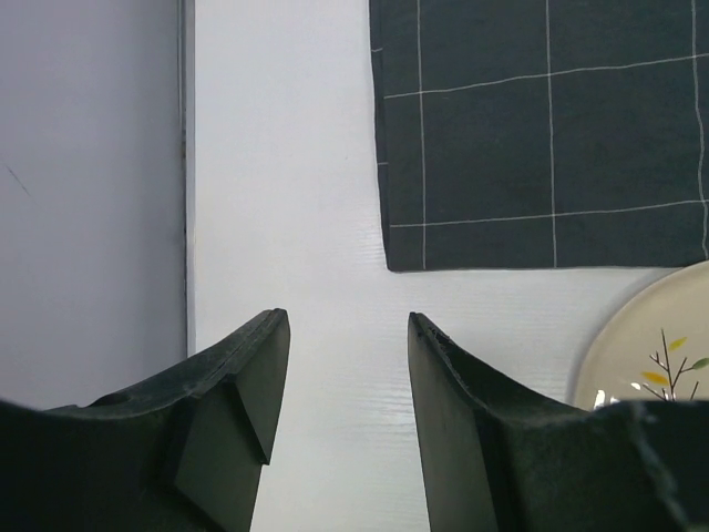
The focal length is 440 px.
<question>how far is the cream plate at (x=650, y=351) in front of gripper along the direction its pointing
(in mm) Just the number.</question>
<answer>51</answer>
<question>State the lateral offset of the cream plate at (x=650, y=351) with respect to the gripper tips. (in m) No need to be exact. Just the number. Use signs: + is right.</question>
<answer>+0.19</answer>
